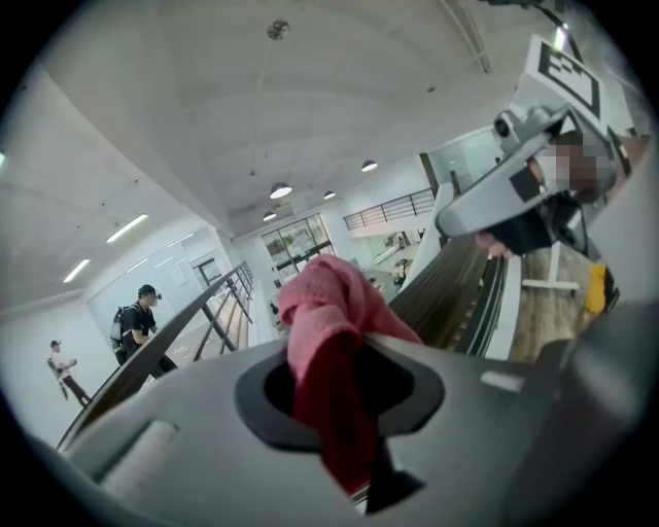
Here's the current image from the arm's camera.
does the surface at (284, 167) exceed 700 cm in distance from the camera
No
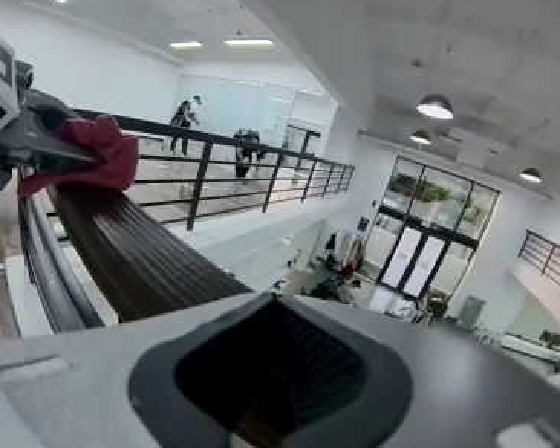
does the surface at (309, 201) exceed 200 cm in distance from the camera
Yes
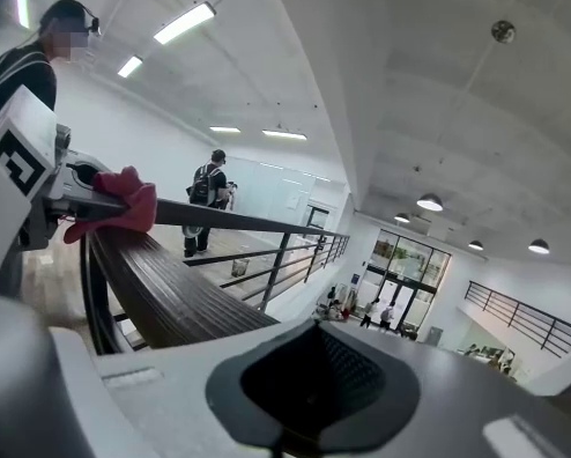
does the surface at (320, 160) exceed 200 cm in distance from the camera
Yes
